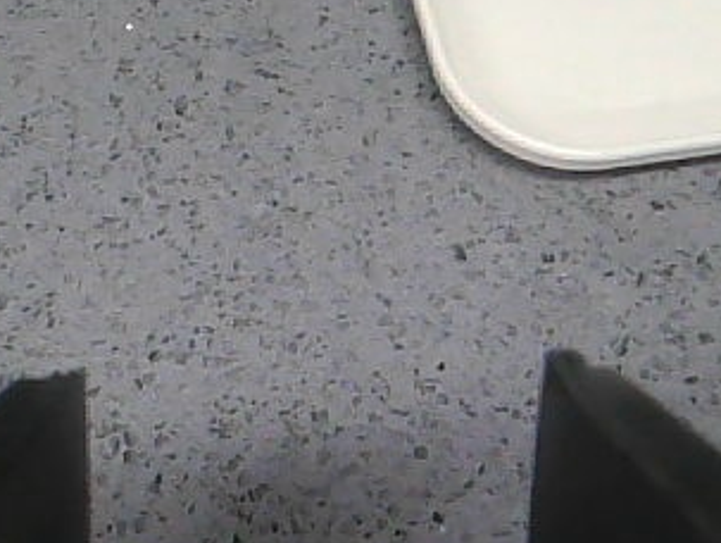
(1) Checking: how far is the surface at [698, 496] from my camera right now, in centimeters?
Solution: roughly 9.1 cm
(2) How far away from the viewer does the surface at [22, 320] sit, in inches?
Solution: roughly 9.8 in
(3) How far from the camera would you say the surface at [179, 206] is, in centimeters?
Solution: roughly 26.5 cm
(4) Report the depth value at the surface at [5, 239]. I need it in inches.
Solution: roughly 10.1 in
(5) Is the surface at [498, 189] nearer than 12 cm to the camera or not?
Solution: no
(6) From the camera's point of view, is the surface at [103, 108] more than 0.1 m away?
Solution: yes
